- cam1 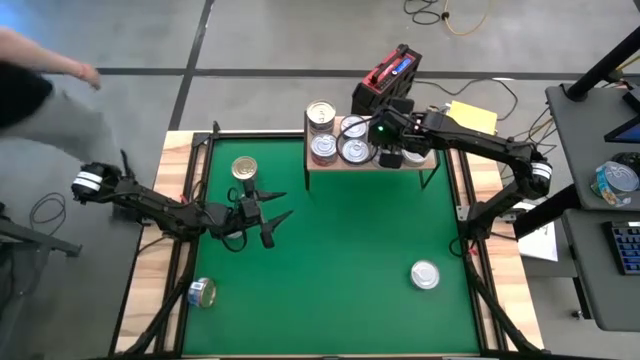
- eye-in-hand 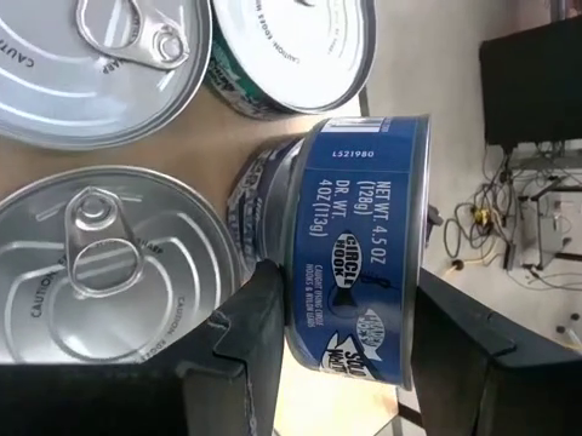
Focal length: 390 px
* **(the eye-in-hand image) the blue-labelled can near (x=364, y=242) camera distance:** 3.6 inches
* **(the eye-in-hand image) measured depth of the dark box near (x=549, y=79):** 75.7 inches
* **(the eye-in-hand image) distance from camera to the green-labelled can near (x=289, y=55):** 6.1 inches
